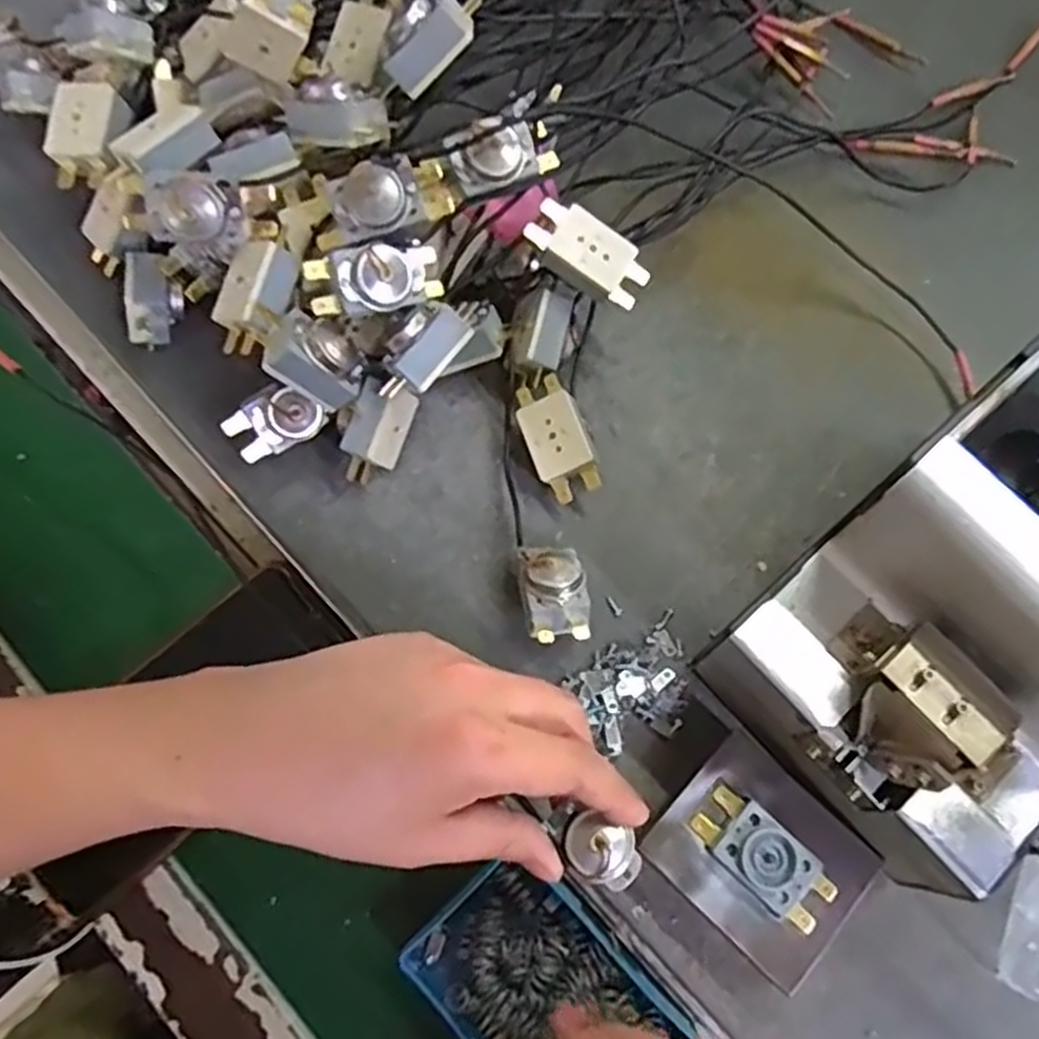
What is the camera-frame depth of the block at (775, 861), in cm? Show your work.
Opposite edges: (685, 787), (837, 932)
Actual span across the view ≈ 8.7 cm
Apparent span = √((837 − 685)² + (932 − 787)²) = 210 px
Focal length ≈ 800 px
Distance = focal length × actual span ÷ apparent span = 800 × 8.7 ÷ 210 = 33.1 cm
